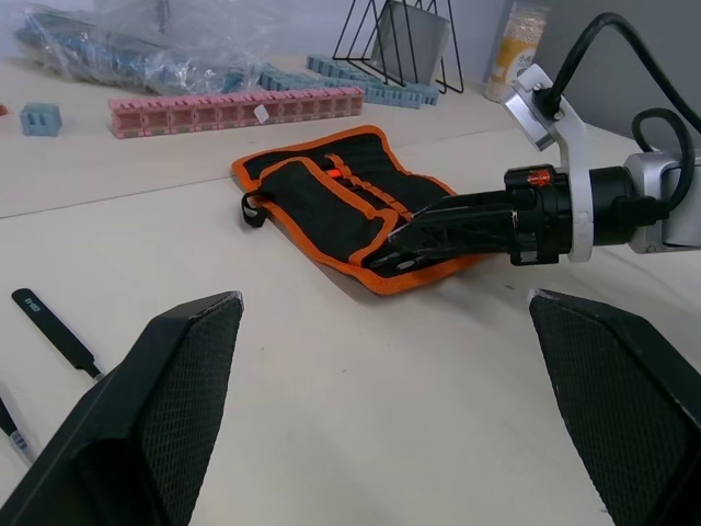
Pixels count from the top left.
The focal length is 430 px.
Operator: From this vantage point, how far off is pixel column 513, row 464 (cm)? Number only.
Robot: 18.8
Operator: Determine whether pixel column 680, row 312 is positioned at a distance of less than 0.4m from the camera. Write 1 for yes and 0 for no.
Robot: 1
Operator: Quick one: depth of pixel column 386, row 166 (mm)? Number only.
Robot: 421
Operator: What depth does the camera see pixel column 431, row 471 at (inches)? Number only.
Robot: 7.1
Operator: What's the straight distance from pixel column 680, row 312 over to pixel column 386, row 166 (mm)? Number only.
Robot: 265
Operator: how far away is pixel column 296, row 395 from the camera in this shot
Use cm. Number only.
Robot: 19.8
